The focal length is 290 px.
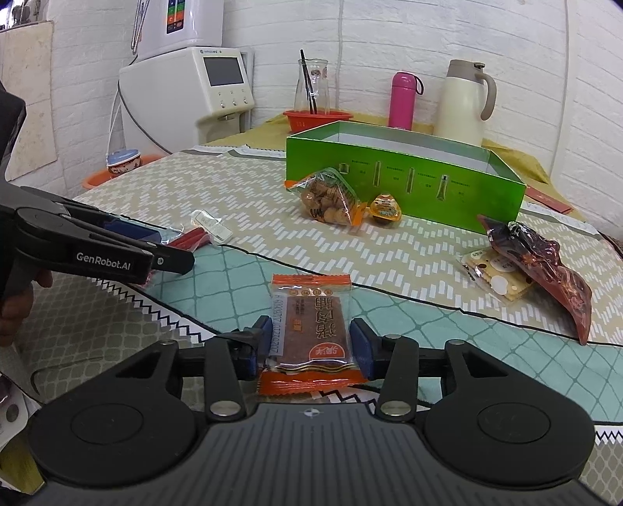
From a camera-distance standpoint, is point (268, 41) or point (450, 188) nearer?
point (450, 188)

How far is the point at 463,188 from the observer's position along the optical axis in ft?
0.888

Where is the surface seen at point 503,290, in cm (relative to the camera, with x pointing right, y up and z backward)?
(14.8, -2.9, -19.0)

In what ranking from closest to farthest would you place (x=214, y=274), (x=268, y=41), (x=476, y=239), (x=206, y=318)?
(x=206, y=318), (x=214, y=274), (x=476, y=239), (x=268, y=41)

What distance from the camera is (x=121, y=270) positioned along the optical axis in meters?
0.130

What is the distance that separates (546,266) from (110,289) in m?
0.358

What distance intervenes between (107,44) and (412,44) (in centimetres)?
105.2

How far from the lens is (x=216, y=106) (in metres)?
0.693

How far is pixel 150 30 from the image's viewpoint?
0.611 meters

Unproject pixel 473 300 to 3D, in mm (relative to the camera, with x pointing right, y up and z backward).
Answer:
(122, -35, -195)

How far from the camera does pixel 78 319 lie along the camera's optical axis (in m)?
0.154

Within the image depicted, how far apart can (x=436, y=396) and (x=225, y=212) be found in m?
0.264

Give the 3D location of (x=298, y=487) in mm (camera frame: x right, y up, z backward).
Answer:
(-2, -38, -36)

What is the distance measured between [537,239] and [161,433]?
11.57 inches

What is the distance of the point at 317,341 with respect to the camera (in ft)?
0.444

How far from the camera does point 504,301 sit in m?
0.192

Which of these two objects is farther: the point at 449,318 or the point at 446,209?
the point at 446,209

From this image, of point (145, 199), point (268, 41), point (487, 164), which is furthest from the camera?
point (268, 41)

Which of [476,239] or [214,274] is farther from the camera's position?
[476,239]

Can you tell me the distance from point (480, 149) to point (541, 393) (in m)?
0.470

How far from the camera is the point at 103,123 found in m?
0.801

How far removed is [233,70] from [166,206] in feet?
2.169

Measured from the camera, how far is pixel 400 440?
0.046m
